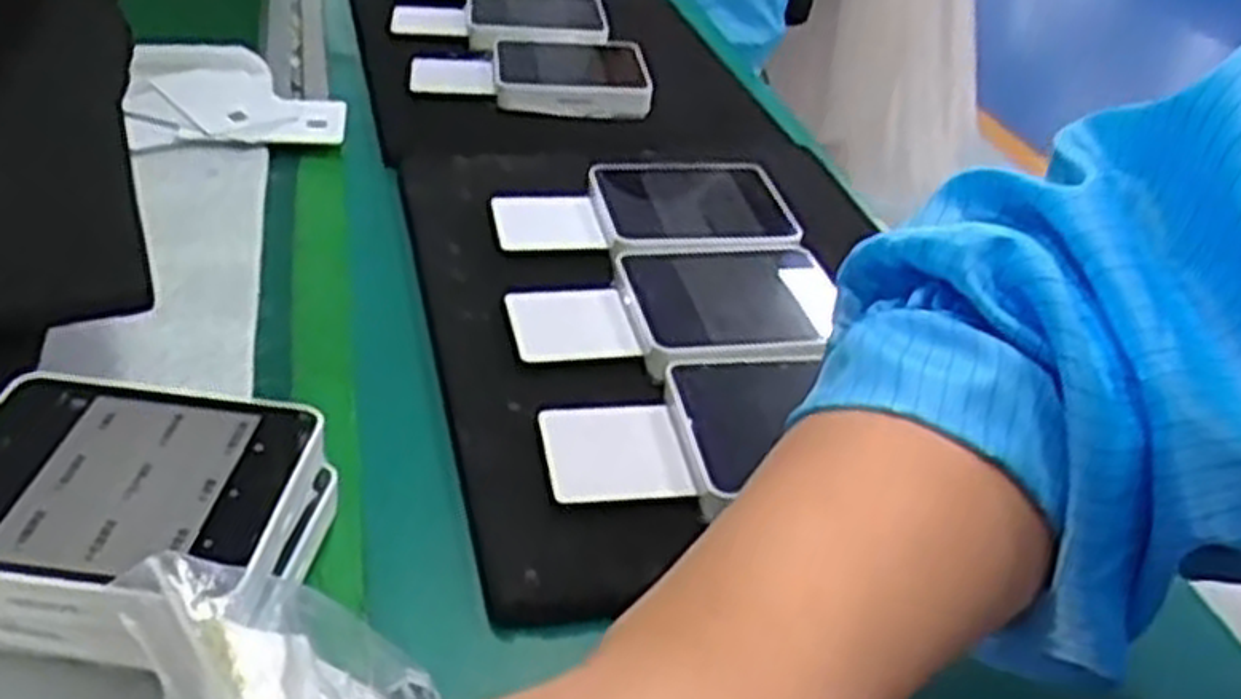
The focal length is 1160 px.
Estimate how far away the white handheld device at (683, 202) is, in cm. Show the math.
Edges: (595, 208), (784, 202)
True size ≈ 9.8 cm
Size in pixels = √((784 - 595)² + (208 - 202)²) = 189 px
Distance = focal length × true size / size in pixels = 1160 × 9.8 / 189 = 60.1 cm
